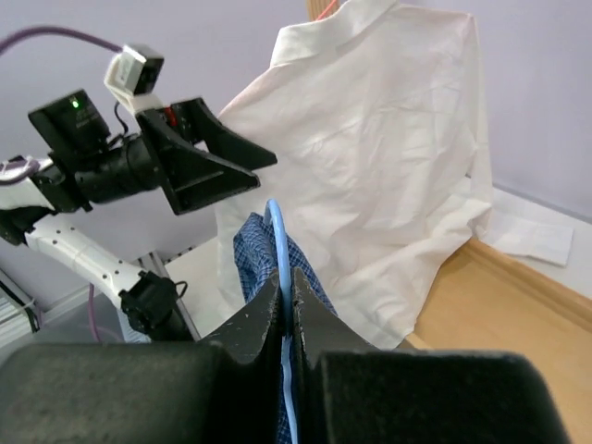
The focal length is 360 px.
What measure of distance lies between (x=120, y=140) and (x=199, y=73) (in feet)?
1.529

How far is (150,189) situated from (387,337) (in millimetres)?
392

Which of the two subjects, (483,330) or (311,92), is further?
(483,330)

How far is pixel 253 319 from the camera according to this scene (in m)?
0.092

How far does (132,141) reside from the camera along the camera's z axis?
37.5 cm

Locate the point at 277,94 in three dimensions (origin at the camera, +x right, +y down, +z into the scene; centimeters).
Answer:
(-2.2, -16.1, 44.8)

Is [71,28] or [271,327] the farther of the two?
[71,28]

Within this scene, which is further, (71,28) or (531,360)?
(71,28)

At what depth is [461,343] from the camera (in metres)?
0.550

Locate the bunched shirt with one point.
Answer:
(251,254)

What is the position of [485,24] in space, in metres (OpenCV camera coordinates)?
(0.364, -0.386, 0.689)

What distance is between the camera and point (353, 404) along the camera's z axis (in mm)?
31

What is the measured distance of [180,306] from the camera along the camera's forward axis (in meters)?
0.750

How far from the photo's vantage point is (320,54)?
0.437m

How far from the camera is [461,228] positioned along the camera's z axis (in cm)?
62.7

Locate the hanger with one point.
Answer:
(275,227)

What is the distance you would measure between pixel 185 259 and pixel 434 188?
589 millimetres

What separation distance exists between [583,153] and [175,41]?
823 mm

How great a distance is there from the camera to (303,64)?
43.7cm
